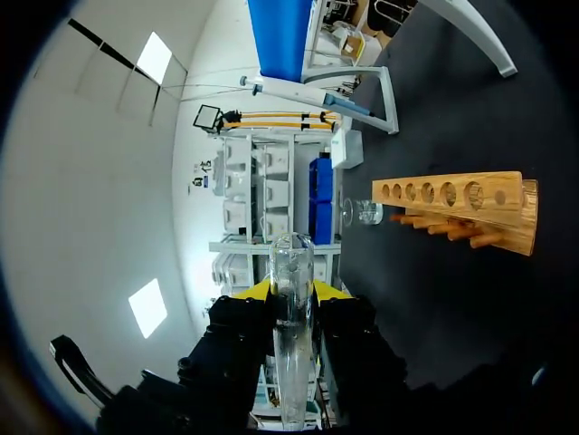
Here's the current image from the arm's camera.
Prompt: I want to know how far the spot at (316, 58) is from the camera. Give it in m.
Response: I'd say 2.14 meters.

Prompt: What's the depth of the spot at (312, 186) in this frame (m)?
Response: The depth is 2.24 meters.

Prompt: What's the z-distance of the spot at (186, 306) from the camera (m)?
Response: It's 2.53 meters away.

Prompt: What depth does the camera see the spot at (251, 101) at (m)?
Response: I'd estimate 2.23 meters.

